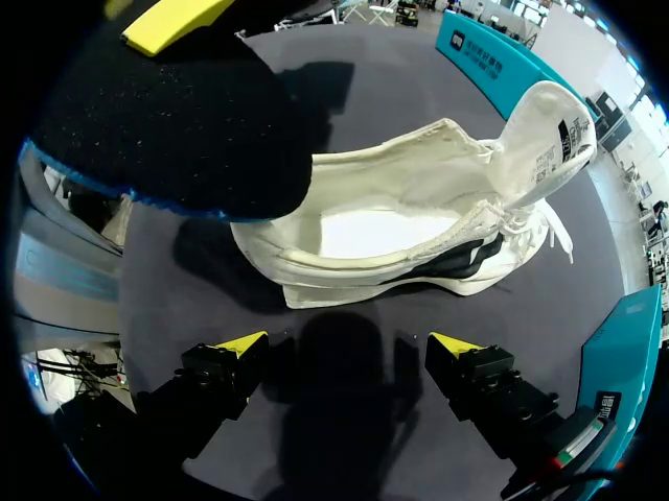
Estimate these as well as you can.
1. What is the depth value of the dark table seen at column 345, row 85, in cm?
Estimated at 27.1 cm.
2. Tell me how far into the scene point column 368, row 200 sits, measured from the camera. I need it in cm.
Point column 368, row 200 sits about 17.1 cm away.
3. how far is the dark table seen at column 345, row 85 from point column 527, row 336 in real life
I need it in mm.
The distance is about 426 mm.
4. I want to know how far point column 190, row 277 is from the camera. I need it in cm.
That's 18.1 cm.
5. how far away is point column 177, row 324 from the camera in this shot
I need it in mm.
About 167 mm from the camera.
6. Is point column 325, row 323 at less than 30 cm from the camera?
yes
